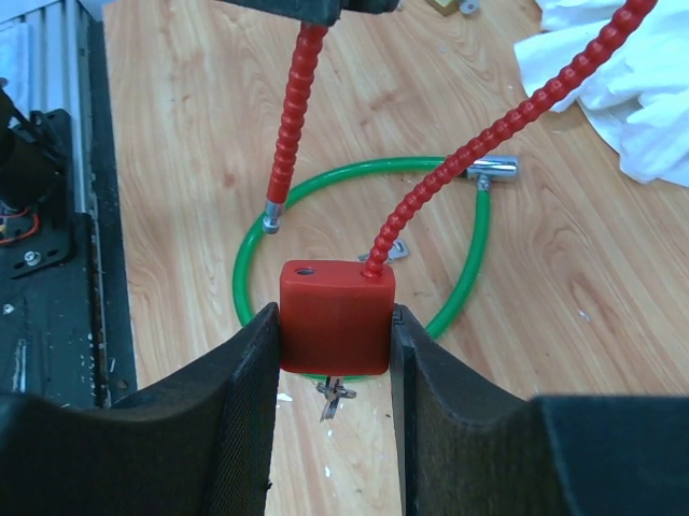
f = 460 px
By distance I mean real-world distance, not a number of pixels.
**Question:** Any idea how far the point at [74, 387] is from the point at [670, 282]?
**Answer:** 19.0 inches

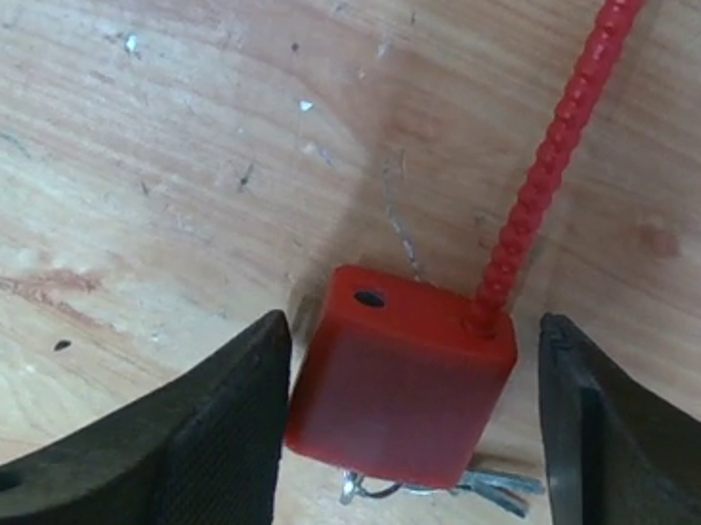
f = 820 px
**Question:** Any idea how far the point at [174, 440] is from the point at [625, 356]?
**Answer:** 3.5 inches

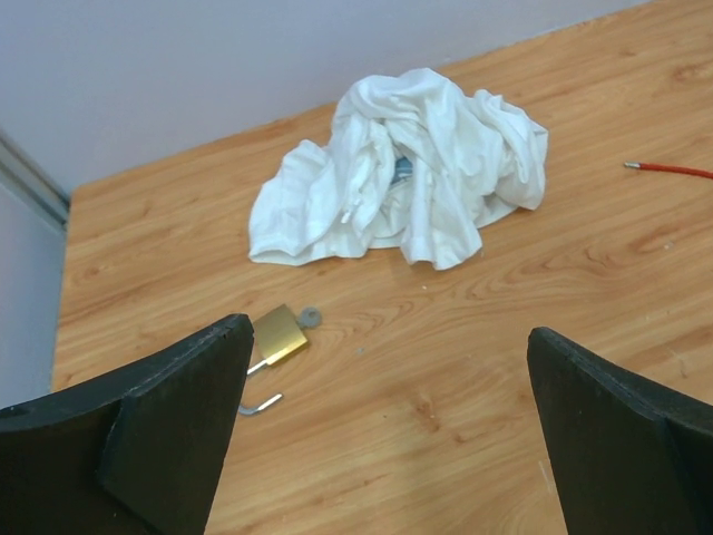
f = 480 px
**Question:** Any idea how far the point at [467, 429] is from the point at [47, 57]?
**Answer:** 21.3 inches

